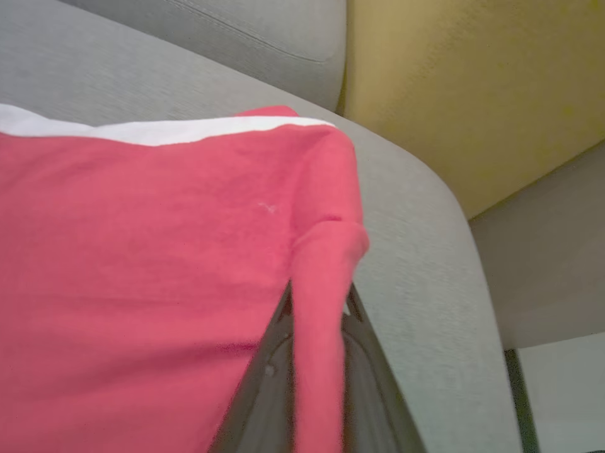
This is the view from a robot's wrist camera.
Compute the depth of point column 356, row 38 in camera coordinates. Answer in a sentence. That's 49.1 centimeters.
Compute the depth of point column 426, row 246 in camera coordinates. Answer in a sentence. That's 26.7 centimeters.
Compute the depth of point column 127, row 51 in camera coordinates. Answer in a sentence. That's 23.7 centimeters.
Compute the depth of point column 152, row 170 in camera coordinates. Answer in a sentence. That's 17.6 centimeters.
Compute the depth of point column 404, row 335 in camera coordinates. Answer in a sentence. That's 20.3 centimeters.
Compute the depth of point column 492, row 222 in camera coordinates. Answer in a sentence. That's 54.0 centimeters.
Tell me the distance from the camera to point column 556, row 210. Tell me briefly. Estimated at 44.8 centimeters.
